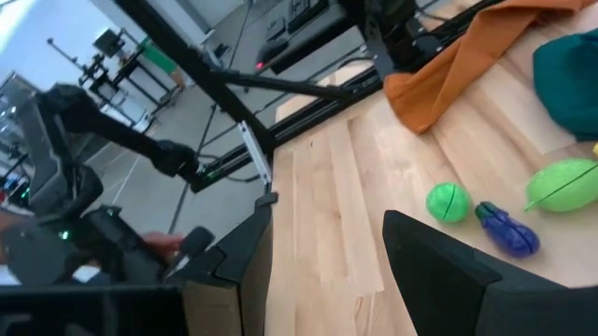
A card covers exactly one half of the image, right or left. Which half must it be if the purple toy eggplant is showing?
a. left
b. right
a.
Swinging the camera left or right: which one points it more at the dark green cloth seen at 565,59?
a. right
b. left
a.
